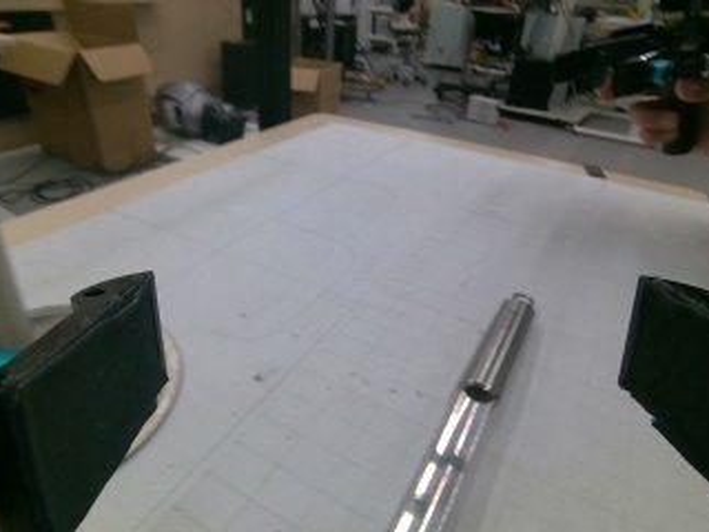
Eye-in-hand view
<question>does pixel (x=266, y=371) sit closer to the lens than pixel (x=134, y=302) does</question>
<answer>no</answer>
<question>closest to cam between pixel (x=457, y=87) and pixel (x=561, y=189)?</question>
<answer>pixel (x=561, y=189)</answer>
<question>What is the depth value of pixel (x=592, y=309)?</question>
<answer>13.7 in</answer>
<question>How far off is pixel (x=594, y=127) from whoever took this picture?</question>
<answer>136.9 in</answer>
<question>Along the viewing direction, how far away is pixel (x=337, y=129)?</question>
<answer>27.9 in</answer>
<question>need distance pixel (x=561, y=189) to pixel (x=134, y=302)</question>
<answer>22.1 in</answer>
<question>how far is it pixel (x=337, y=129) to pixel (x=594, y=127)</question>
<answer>132.8 in</answer>
